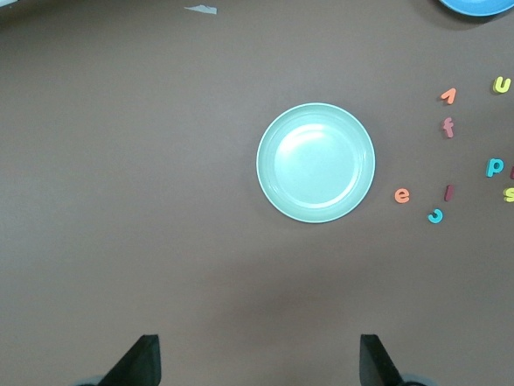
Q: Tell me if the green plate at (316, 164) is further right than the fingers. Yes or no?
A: yes
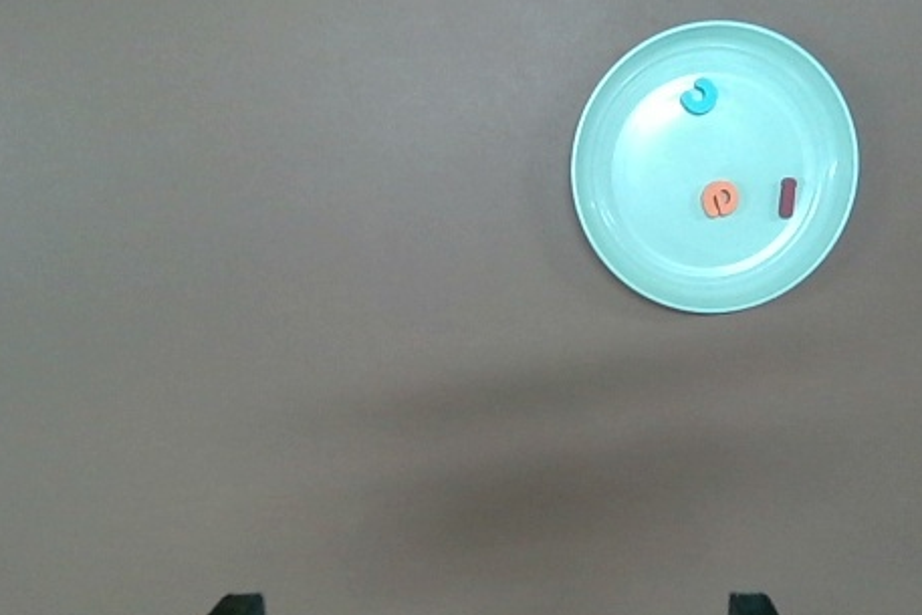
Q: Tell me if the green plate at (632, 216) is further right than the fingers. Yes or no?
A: yes
